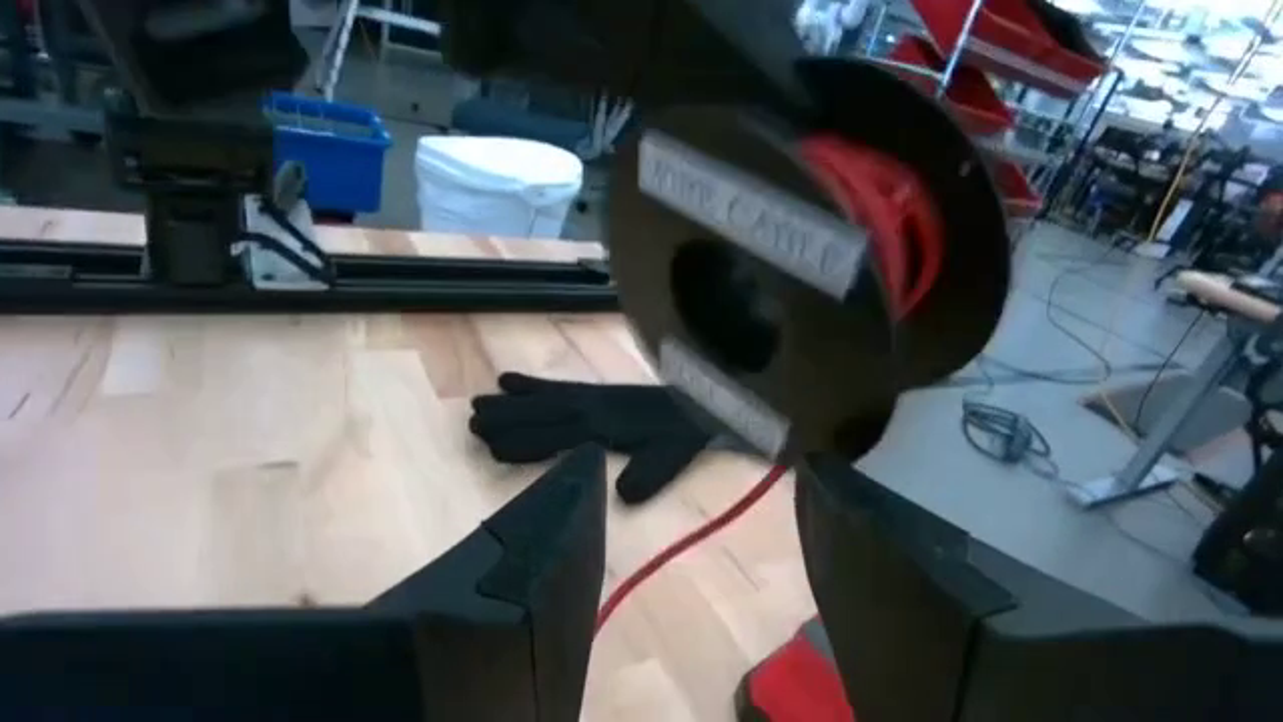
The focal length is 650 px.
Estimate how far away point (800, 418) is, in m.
0.11
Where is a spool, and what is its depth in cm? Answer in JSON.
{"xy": [808, 223], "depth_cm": 9.3}
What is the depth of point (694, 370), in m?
0.13
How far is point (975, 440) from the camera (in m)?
2.29
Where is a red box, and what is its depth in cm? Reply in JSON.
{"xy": [1013, 49], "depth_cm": 259.0}
